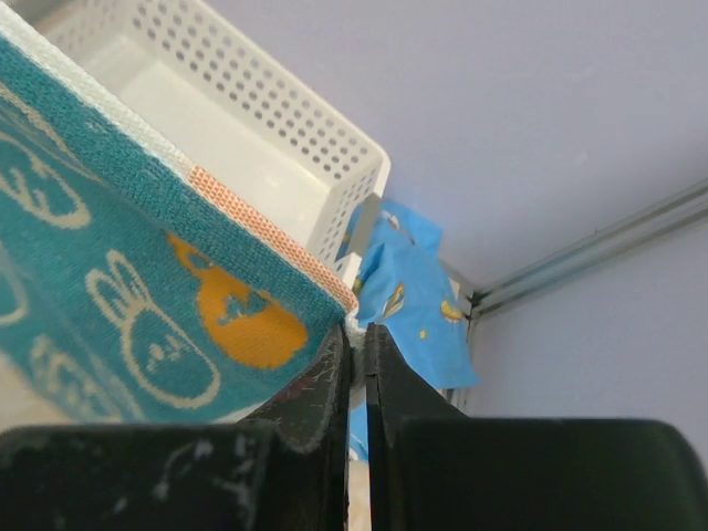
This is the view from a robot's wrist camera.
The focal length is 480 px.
How much distance separates the camera from pixel (392, 113)?
a. 10 inches
b. 20 inches
=> b.
Camera distance of pixel (487, 221)?
a. 23 inches
b. 46 inches
=> a.
How far away does pixel (354, 343) sit from the point where this was shot?
a. 7 inches
b. 5 inches
=> b.
distance from camera to pixel (330, 59)?
a. 40 inches
b. 19 inches
c. 9 inches
=> b.
Camera-to-pixel (304, 215) range?
a. 12 inches
b. 20 inches
c. 53 inches
d. 32 inches
=> b.
How far away does pixel (315, 104) sit from the point where this was shot?
a. 10 inches
b. 64 inches
c. 34 inches
d. 19 inches
=> d.
Looking at this photo, what's the depth of pixel (472, 71)?
a. 26 inches
b. 18 inches
c. 38 inches
=> b.
Give the 3D distance separating pixel (330, 59) and pixel (487, 221).
a. 10 inches
b. 22 inches
=> a.
